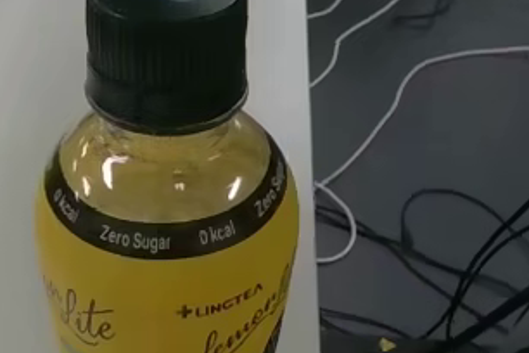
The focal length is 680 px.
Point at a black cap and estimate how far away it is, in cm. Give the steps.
Pixel: (158, 40)
Endpoints: (89, 41), (244, 41)
Apparent span = 244 − 89 = 155 px
Real span ≈ 2.8 cm
Distance from the camera = focal length × real span ÷ apparent span = 680 × 2.8 ÷ 155 = 12.3 cm
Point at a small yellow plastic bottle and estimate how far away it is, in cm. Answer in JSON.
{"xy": [166, 248], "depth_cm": 13.5}
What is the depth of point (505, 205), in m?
1.456
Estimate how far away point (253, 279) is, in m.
0.145
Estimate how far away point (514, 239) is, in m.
1.389
